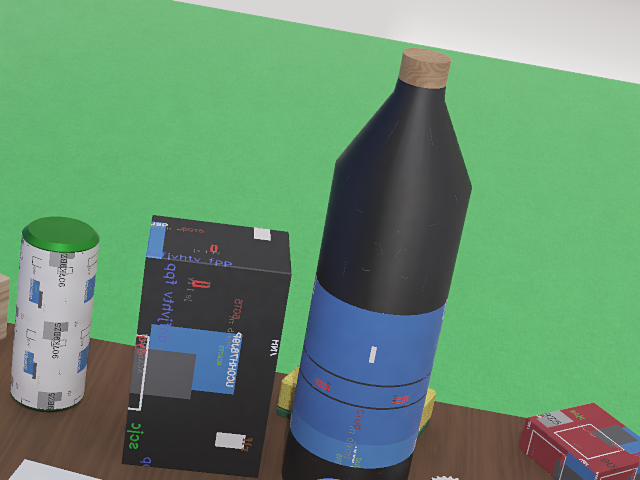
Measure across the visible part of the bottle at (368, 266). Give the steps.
Real span ≈ 8.6 cm
Endpoints: (319, 258), (451, 281)
Span in the image = √((451 − 319)² + (281 − 258)²) = 134 px
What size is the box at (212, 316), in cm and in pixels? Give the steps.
Real span ≈ 17.0 cm
Endpoints: (194, 470), (223, 224)
Span in the image = √((223 − 194)² + (470 − 224)²) = 248 px
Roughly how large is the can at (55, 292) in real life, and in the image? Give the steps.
Real span ≈ 13.9 cm
Endpoints: (47, 411), (61, 217)
Span in the image = √((61 − 47)² + (411 − 217)²) = 195 px
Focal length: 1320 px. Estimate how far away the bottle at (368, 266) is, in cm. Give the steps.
Distance = focal length × real span / span in the image = 1320 × 8.6 / 134 = 84.7 cm
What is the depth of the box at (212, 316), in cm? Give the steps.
Distance = focal length × real span / span in the image = 1320 × 17.0 / 248 = 90.5 cm
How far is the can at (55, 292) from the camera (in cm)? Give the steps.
Distance = focal length × real span / span in the image = 1320 × 13.9 / 195 = 94.1 cm
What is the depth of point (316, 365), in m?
0.862
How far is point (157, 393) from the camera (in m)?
0.882
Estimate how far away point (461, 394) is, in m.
2.715
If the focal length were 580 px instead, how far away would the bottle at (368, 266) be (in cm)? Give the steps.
Distance = focal length × real span / span in the image = 580 × 8.6 / 134 = 37.2 cm
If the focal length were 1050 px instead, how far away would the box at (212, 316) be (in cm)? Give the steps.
Distance = focal length × real span / span in the image = 1050 × 17.0 / 248 = 72.0 cm
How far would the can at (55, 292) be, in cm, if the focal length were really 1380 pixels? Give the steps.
Distance = focal length × real span / span in the image = 1380 × 13.9 / 195 = 98.4 cm
